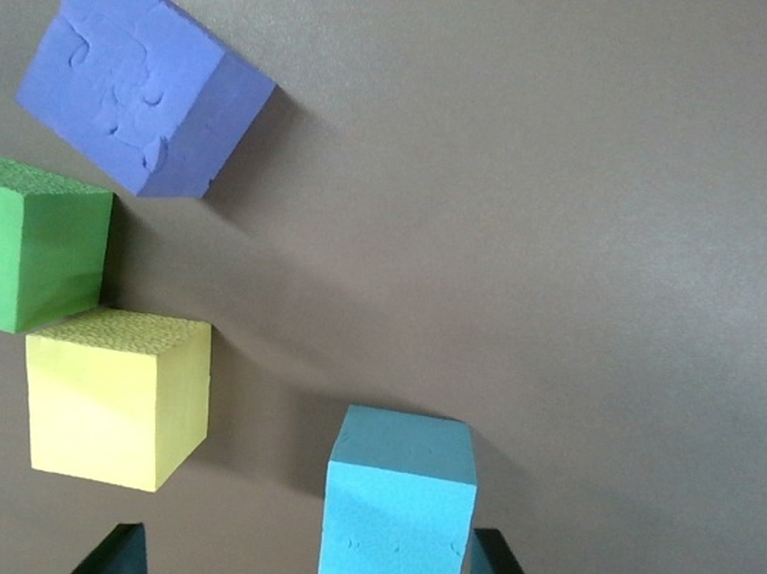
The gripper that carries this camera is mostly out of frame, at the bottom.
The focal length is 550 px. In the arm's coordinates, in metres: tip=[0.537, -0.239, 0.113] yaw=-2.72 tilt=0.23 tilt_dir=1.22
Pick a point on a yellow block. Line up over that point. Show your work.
Yellow block: pixel (120, 399)
Going straight down, the gripper lands at: (342, 464)
Offset right in the image ≈ -0.094 m
Offset up in the image ≈ 0.025 m
Image right, in the arm's axes = (cos(yaw), sin(yaw)) = (cos(-2.72), sin(-2.72)) = (-0.912, -0.409)
Image up, in the arm's axes = (-sin(yaw), cos(yaw)) = (0.409, -0.912)
Move = offset right × image right + offset up × image up = -0.094 × (-0.912, -0.409) + 0.025 × (0.409, -0.912) = (0.096, 0.016) m
New position = tip + move = (0.537, -0.239) + (0.096, 0.016) = (0.633, -0.223) m
Length of the move = √(0.096² + 0.016²) = 0.097 m
Lined up before moving (within 0.02 m)? 0.097 ≥ 0.02, so no
